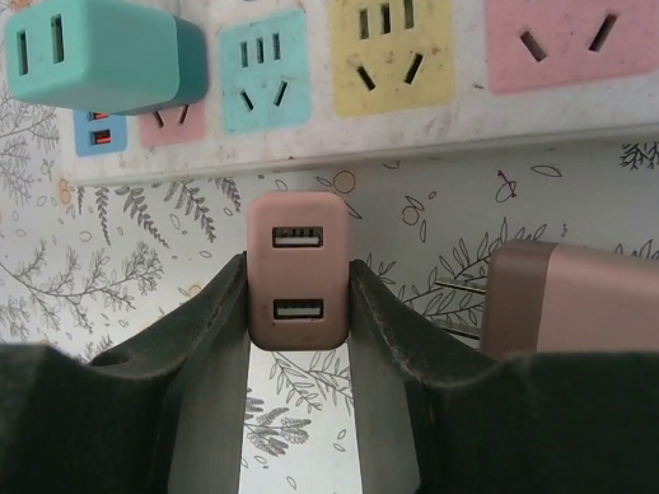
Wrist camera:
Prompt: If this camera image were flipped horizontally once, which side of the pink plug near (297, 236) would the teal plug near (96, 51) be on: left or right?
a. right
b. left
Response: a

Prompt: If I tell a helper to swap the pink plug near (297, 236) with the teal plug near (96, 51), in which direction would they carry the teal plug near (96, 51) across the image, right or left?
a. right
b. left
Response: a

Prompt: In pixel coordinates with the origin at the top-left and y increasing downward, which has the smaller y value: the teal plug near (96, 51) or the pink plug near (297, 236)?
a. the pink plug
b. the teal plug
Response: b

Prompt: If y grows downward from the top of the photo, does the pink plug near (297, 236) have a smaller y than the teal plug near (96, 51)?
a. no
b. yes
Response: a

